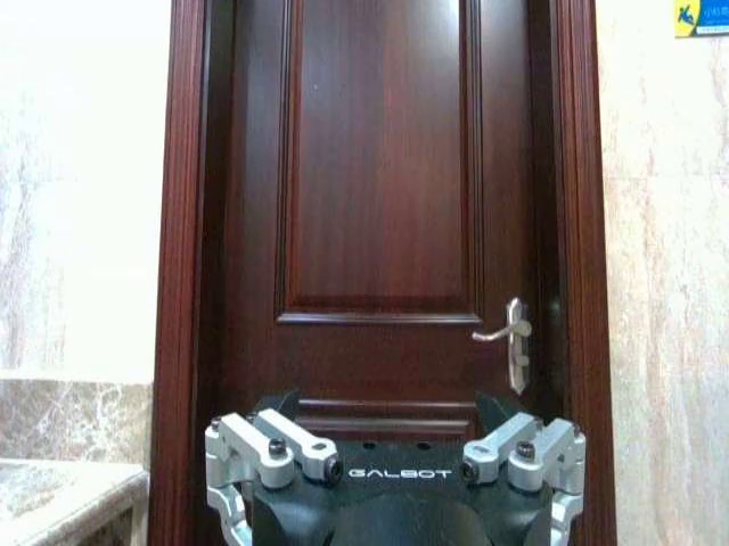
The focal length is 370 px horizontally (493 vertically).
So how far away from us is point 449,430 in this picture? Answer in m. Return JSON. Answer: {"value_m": 0.769}
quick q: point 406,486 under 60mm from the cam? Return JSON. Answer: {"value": false}
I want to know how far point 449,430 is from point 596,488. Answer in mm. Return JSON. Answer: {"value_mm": 266}
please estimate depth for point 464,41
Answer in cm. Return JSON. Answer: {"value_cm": 84.2}
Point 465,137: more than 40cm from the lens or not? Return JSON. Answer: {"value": true}
